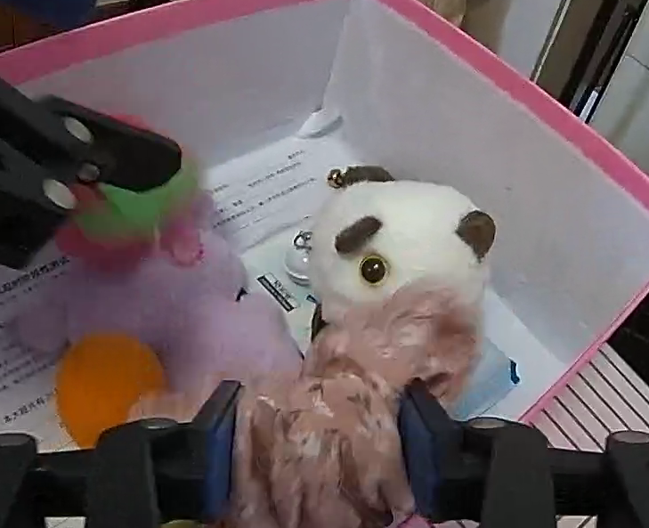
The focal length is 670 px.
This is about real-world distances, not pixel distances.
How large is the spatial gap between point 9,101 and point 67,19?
0.087 meters

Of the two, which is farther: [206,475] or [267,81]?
[267,81]

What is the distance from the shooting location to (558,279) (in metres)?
0.279

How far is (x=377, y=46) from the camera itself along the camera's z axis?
30.7cm

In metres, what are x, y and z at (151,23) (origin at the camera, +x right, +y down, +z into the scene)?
(-0.066, -0.092, 0.238)

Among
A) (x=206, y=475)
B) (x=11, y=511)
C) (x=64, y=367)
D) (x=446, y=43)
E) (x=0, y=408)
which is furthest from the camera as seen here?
(x=446, y=43)

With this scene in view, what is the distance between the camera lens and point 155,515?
0.254 ft

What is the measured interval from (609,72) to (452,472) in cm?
97.4

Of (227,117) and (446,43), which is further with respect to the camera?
(227,117)

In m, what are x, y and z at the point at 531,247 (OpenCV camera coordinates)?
(0.092, -0.007, 0.284)

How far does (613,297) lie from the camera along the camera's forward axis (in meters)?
0.259

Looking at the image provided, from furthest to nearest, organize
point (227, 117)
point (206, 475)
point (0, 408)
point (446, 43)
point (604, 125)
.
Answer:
point (604, 125) > point (227, 117) > point (446, 43) > point (0, 408) > point (206, 475)

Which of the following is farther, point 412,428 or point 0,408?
point 0,408

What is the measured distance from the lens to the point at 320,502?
5.02 inches

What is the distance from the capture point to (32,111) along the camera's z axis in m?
0.126

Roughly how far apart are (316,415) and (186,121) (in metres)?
0.193

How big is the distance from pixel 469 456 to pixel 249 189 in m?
0.243

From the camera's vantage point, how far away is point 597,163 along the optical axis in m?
0.243

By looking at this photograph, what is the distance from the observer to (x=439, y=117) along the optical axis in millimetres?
295

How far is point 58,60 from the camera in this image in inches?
8.65

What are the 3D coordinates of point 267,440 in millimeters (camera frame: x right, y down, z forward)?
(-11, 36, 131)

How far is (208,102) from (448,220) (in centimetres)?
12.9

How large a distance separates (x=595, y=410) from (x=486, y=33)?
1.027 m
